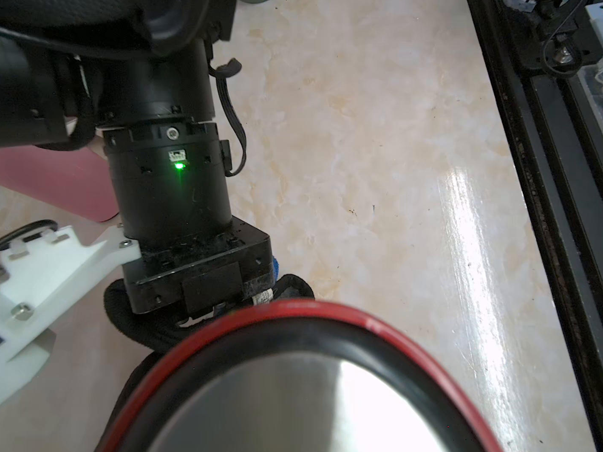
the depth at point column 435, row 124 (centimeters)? Roughly 29.0 cm from the viewpoint.
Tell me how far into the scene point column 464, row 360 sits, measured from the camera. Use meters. Looks like 0.231 m.
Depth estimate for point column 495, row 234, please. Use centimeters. I'd say 25.3 cm.
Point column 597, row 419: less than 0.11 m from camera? No
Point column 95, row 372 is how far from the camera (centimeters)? 27.3 cm from the camera.
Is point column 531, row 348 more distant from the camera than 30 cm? No
